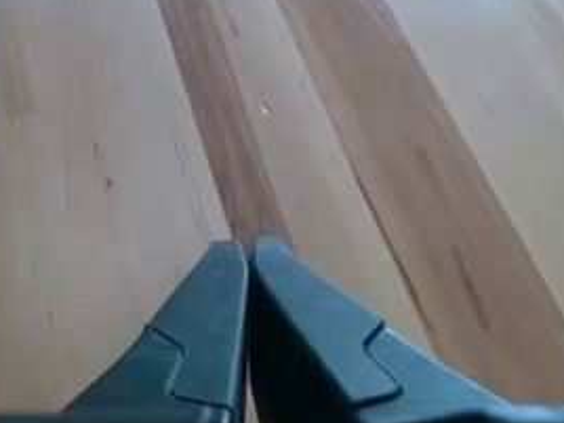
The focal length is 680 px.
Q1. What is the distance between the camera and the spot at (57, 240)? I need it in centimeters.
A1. 17.7

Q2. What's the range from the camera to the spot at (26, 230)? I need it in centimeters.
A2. 17.6

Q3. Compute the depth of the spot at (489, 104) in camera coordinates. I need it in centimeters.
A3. 24.6

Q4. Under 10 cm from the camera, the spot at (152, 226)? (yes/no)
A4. no

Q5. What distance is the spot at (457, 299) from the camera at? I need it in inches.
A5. 7.9

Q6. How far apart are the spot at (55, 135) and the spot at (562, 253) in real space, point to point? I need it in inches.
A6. 6.1

